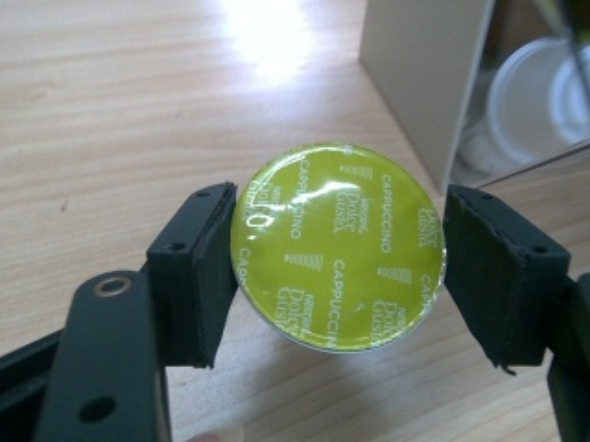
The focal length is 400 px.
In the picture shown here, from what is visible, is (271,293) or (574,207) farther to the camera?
(574,207)

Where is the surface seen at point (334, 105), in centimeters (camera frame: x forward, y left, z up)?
(23.9, -2.4, 6.9)

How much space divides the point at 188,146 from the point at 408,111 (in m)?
0.12

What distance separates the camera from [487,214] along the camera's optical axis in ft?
0.28

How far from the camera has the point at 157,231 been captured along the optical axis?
186 millimetres

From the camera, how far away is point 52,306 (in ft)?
0.54

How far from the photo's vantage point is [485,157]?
0.18 meters

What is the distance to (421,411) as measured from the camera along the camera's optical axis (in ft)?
0.47

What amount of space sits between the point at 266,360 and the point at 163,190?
0.323ft

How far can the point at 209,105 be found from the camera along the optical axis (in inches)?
9.32

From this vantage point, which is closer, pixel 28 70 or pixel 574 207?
pixel 574 207

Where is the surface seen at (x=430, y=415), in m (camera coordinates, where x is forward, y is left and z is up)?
(0.141, -0.049, -0.070)

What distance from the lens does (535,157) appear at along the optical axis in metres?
0.15

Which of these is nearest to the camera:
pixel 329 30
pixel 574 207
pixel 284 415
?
pixel 284 415

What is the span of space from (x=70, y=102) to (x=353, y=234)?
21.8cm

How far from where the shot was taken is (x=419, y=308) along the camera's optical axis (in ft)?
0.27

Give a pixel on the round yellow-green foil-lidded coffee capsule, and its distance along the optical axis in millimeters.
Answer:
(338, 247), 86 millimeters

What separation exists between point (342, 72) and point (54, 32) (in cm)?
19.8
